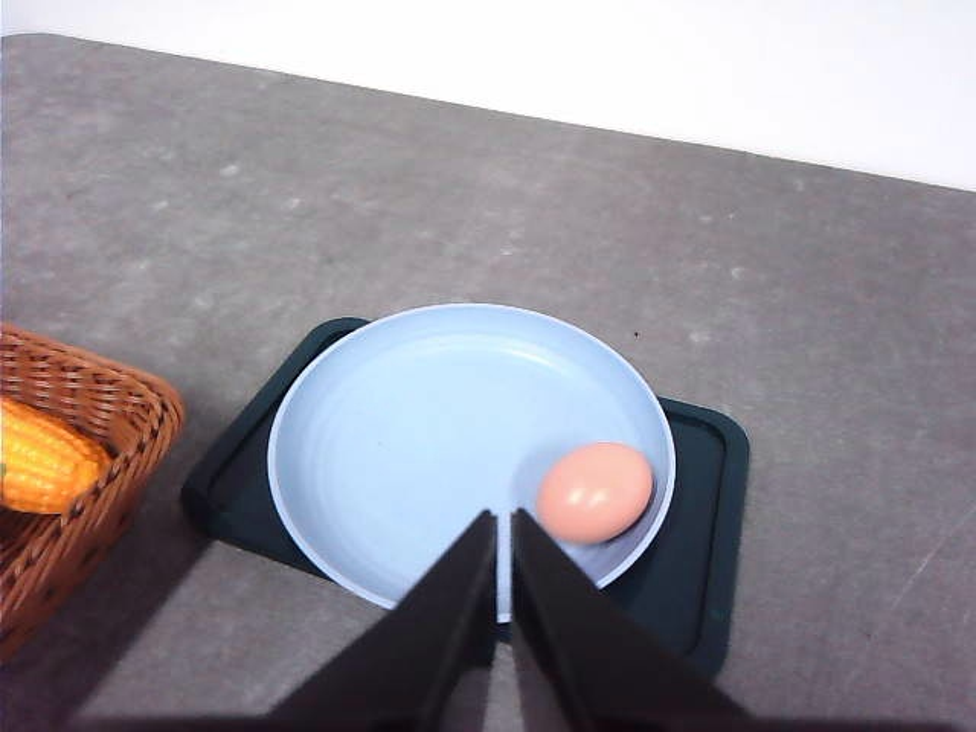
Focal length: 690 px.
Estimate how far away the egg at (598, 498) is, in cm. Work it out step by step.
Physical size ≈ 4.4 cm
Edge pixels: (568, 453), (622, 534)
Size in pixels = √((622 − 568)² + (534 − 453)²) = 97 px
Distance = focal length × physical size ÷ size in pixels = 690 × 4.4 ÷ 97 = 31.3 cm
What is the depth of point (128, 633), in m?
0.298
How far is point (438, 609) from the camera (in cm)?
8.6
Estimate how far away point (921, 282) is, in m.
0.503
